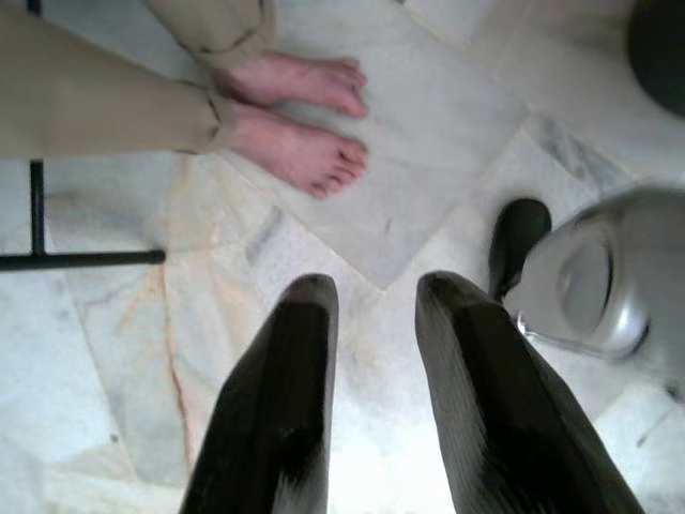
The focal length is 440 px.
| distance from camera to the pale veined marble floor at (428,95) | 61 cm |
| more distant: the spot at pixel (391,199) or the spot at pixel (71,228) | The spot at pixel (71,228) |
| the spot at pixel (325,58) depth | 63 cm |
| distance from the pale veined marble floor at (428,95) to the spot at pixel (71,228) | 62 cm |
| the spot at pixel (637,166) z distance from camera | 56 cm |
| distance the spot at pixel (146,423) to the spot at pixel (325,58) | 66 cm |
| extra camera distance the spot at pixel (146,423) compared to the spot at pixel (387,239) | 10 cm |
